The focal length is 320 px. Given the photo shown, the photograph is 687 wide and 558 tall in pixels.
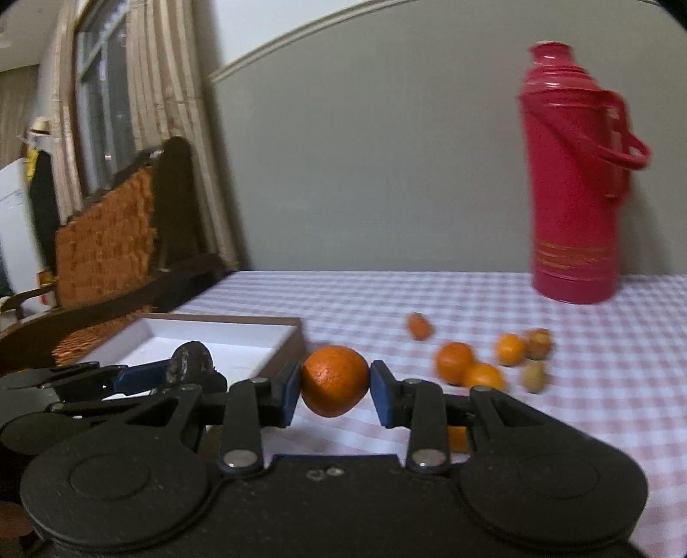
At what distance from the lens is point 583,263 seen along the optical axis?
1.076 feet

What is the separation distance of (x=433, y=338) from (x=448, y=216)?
0.913 feet

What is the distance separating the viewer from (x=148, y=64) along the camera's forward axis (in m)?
0.659

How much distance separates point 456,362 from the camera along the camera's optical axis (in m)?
0.266

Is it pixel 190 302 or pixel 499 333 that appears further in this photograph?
pixel 190 302

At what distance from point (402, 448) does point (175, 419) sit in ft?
0.658

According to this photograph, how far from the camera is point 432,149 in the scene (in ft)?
1.680

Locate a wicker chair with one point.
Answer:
(107, 240)

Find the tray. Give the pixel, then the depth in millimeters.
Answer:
[223, 339], 427 millimeters

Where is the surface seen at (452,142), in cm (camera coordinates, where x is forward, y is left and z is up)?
(48.8, -20.3, 25.8)

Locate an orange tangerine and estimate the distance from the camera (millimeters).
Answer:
(334,379), 129 millimeters

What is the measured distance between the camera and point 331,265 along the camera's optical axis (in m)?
0.720

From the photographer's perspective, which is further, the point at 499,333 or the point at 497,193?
the point at 497,193

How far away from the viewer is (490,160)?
1.530ft

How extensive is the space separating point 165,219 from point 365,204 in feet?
1.612

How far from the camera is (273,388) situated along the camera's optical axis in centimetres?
10.1

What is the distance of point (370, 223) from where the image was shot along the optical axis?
24.92 inches

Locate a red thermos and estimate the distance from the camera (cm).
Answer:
(575, 180), 29.6 cm

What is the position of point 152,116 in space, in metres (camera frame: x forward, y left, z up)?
(0.726, 0.540, 0.515)

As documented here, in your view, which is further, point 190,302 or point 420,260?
point 190,302

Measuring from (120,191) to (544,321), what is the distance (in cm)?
108.4

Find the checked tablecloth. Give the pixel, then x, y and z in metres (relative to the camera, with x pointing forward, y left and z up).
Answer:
(472, 301), at (0.427, -0.195, -0.015)

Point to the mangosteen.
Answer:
(191, 362)
